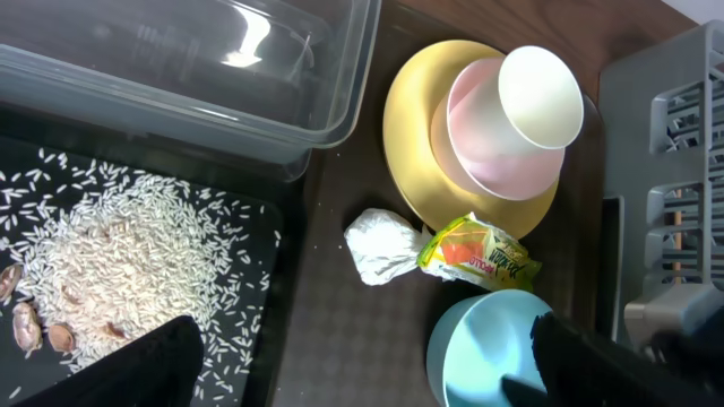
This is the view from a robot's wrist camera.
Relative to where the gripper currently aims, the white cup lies 10 centimeters to the right and 2 centimeters up.
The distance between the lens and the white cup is 25 centimeters.
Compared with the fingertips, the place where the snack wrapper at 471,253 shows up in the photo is higher.
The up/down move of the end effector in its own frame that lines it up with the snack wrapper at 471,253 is 9 centimeters down.
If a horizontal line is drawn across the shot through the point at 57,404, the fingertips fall above it.
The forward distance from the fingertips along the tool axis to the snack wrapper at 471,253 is 17 centimeters.
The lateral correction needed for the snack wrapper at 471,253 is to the right.
